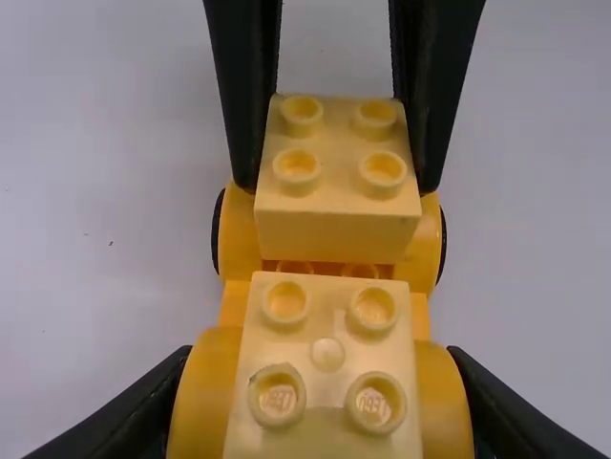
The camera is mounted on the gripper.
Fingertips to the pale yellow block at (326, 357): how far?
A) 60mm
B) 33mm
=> B)
